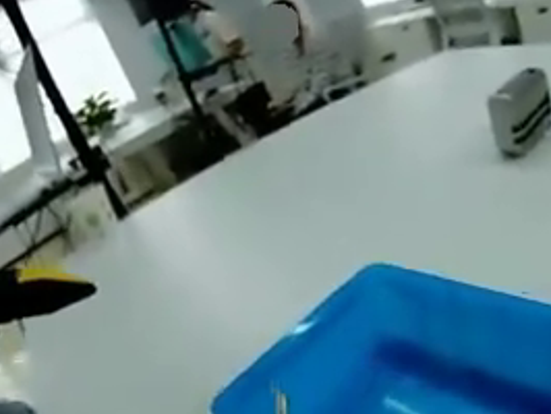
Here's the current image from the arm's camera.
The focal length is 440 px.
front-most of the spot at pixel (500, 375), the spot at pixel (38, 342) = spot at pixel (500, 375)
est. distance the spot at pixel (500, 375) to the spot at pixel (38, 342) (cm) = 45.5
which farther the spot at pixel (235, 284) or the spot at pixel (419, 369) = spot at pixel (235, 284)
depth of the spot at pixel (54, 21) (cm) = 356.7
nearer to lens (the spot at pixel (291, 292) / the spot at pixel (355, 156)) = spot at pixel (291, 292)
